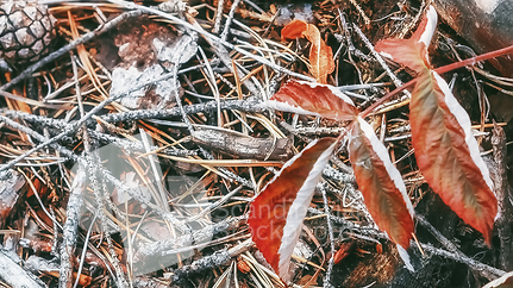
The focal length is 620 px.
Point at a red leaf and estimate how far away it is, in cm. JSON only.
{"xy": [450, 152], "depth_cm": 22.2}
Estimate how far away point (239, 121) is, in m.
0.31
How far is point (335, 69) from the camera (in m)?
0.30
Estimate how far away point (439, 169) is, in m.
0.22
